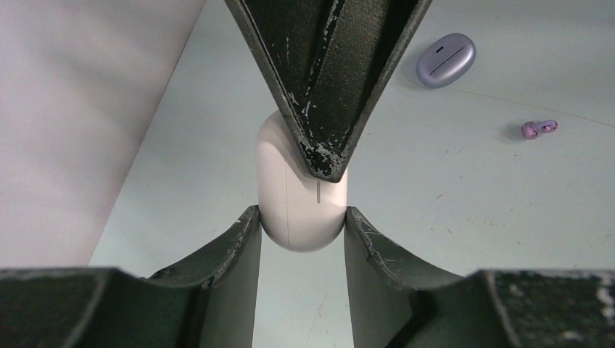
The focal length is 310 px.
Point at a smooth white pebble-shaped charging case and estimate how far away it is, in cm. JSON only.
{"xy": [302, 201], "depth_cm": 13.0}
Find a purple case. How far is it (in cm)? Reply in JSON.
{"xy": [444, 61], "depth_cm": 33.2}
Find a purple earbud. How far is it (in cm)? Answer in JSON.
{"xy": [547, 126], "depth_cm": 30.2}
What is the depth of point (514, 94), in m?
0.325
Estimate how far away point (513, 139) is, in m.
0.319
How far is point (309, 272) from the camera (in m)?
0.380
